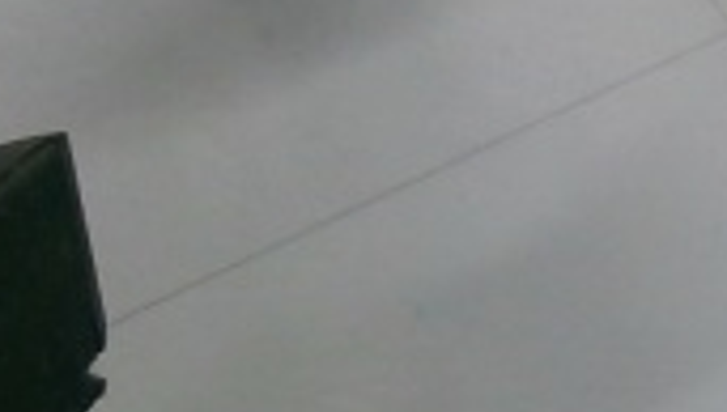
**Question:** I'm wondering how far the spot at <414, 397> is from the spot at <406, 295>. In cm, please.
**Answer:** They're about 1.9 centimeters apart.

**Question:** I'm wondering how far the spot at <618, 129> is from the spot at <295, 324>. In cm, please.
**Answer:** They're about 7.7 centimeters apart.

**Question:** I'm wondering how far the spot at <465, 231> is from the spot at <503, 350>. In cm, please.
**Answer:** They're about 2.4 centimeters apart.

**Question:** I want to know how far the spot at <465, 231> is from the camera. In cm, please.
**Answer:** Approximately 17.4 centimeters.

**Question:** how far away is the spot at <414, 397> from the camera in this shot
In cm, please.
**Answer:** I'd estimate 15.9 centimeters.

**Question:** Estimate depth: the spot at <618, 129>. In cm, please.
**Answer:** It's roughly 18.6 centimeters from the lens.

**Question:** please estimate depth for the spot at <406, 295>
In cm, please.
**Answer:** Close to 16.8 centimeters.

